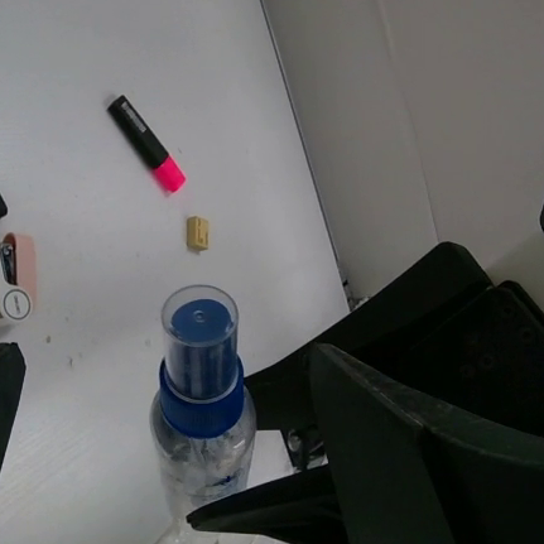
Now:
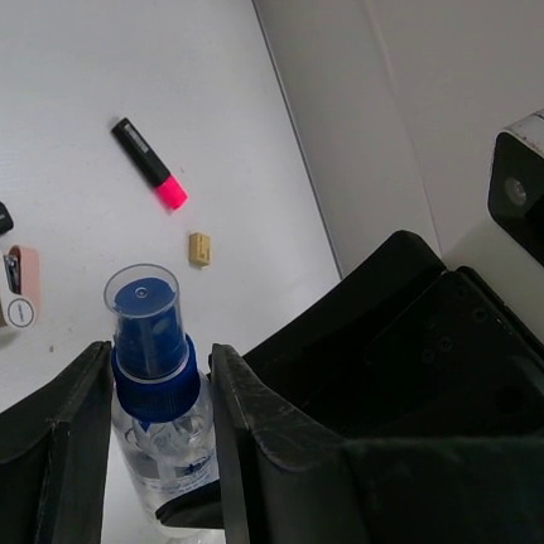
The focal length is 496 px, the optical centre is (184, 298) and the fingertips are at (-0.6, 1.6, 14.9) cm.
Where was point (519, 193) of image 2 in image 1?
out of view
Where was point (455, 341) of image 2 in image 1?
[497, 359]
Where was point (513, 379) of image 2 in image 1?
out of view
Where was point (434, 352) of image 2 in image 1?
[475, 368]
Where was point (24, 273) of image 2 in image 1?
[20, 262]
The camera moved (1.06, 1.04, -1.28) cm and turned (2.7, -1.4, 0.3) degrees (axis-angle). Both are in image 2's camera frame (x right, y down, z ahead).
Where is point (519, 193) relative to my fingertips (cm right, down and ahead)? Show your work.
Match in image 1: out of view, so can't triangulate
Depth by eye ≈ 14.9 cm
Right of the camera = (x − centre x) × depth / focal length = (519 − 184) × 14.9 / 496 = 10.1 cm
Down from the camera = (y − centre y) × depth / focal length = (193 − 298) × 14.9 / 496 = -3.2 cm
From the fingertips = (right, down, depth) − fingertips = (10.1, -3.2, 14.9) − (-0.6, 1.6, 14.9) = (10.7, -4.8, 0.0) cm
Would closing now pinch that exact spot? no
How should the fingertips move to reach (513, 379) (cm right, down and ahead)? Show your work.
Match in image 1: out of view, so can't triangulate
Depth by eye ≈ 14.0 cm
Right of the camera = (x − centre x) × depth / focal length = (513 − 184) × 14.0 / 496 = 9.3 cm
Down from the camera = (y − centre y) × depth / focal length = (379 − 298) × 14.0 / 496 = 2.3 cm
From the fingertips = (right, down, depth) − fingertips = (9.3, 2.3, 14.0) − (-0.6, 1.6, 14.9) = (9.9, 0.7, -0.9) cm
Would closing now pinch that exact spot? no
